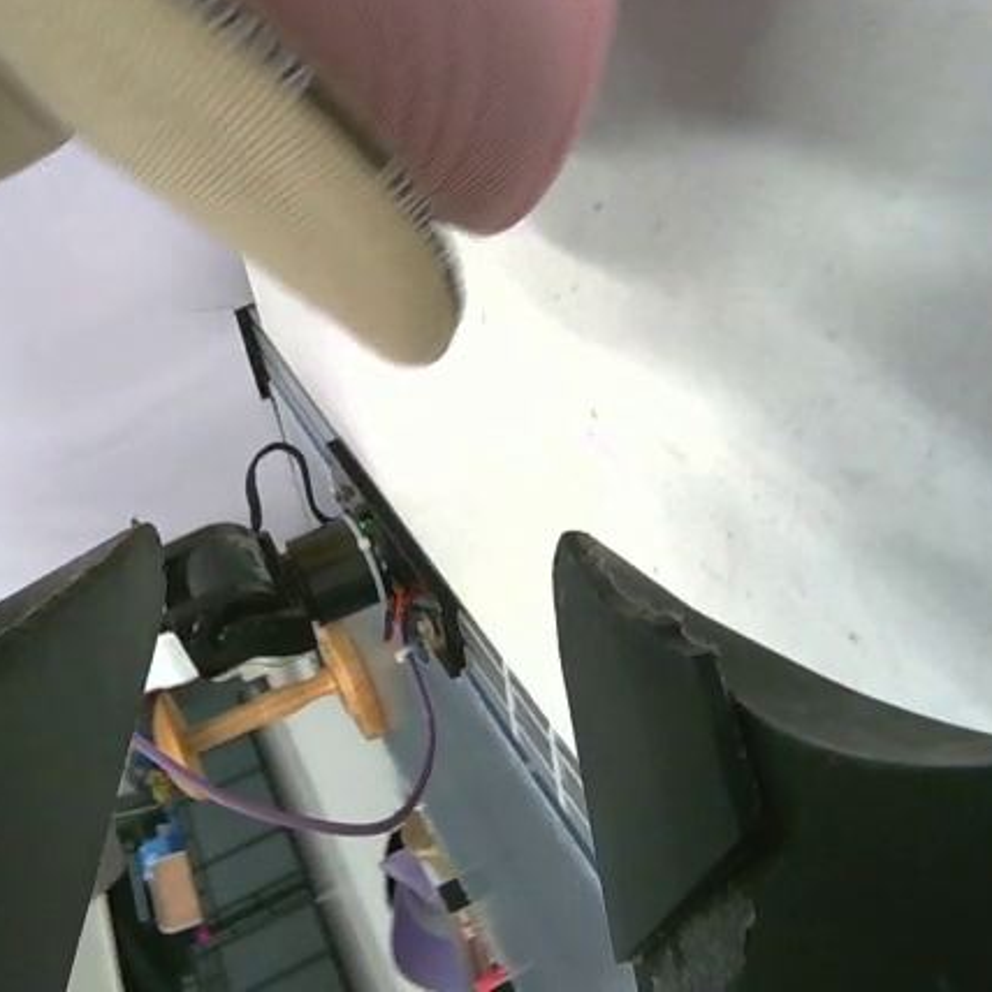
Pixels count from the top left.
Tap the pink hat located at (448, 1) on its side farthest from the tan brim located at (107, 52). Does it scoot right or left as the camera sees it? left
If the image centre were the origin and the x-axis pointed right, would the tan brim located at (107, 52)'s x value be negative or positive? negative
